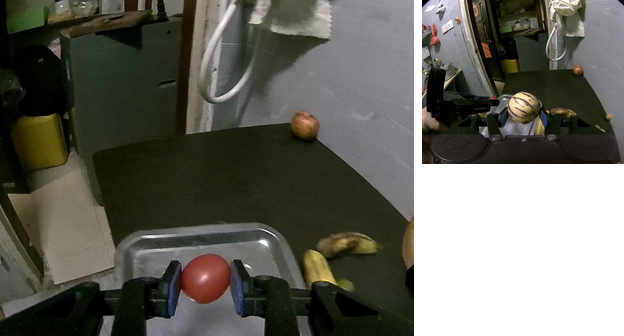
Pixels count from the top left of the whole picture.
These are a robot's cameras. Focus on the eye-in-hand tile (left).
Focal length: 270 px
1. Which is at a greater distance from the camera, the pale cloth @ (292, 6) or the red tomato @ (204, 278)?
the pale cloth
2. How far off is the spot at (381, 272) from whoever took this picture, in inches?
approx. 11.7 in
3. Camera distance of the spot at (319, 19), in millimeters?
approx. 474 mm
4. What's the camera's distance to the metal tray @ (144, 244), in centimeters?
approx. 29.8 cm
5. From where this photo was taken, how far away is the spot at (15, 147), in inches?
approx. 52.2 in
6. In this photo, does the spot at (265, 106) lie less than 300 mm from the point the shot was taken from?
nope
